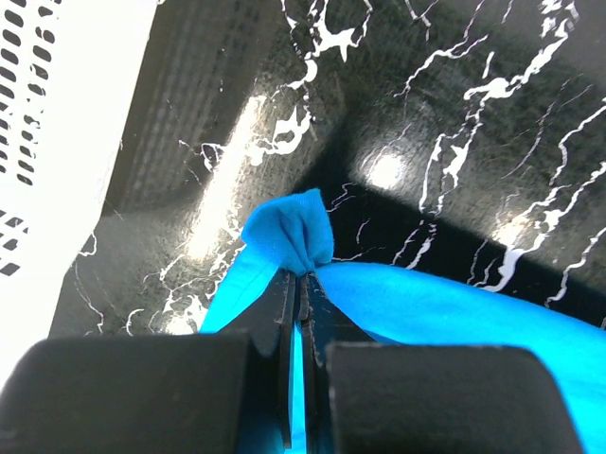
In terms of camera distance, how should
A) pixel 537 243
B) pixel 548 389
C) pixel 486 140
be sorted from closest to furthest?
1. pixel 548 389
2. pixel 486 140
3. pixel 537 243

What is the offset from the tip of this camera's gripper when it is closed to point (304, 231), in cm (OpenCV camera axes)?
(0.2, -1.9, 0.7)

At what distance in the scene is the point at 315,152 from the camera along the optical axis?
0.203m

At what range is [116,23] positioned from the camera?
18.3 centimetres

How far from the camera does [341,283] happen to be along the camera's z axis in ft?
0.642

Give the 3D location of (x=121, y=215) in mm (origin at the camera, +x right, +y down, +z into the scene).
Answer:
(-115, -10, 230)

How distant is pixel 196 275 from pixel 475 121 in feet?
0.621

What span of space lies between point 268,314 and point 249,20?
5.96 inches

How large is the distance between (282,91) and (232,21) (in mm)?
41

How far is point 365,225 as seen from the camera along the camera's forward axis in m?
0.218

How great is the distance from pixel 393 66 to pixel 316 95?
0.132 ft

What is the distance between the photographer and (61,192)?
0.222 metres

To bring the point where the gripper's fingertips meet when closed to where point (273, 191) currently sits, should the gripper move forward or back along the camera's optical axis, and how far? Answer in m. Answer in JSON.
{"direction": "forward", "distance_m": 0.065}

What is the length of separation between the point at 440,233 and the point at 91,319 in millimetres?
250

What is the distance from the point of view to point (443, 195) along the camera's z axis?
206mm

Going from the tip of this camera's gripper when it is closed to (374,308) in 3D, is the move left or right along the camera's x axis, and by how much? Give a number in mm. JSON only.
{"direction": "right", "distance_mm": 40}

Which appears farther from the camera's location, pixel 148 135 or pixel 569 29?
pixel 148 135

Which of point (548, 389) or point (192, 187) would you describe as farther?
point (192, 187)

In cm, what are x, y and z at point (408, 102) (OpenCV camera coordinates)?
(5.3, -6.5, 18.8)

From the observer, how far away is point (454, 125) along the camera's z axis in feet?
0.625

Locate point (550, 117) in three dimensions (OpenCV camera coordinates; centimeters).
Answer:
(12.5, -5.7, 18.5)

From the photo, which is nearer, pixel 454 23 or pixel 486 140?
pixel 454 23

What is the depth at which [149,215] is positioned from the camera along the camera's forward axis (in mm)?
228

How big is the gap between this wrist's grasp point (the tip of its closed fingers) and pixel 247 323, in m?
0.062

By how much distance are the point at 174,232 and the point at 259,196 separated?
61 millimetres

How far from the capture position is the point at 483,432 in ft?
0.094

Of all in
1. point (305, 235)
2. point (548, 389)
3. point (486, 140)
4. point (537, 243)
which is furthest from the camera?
point (537, 243)
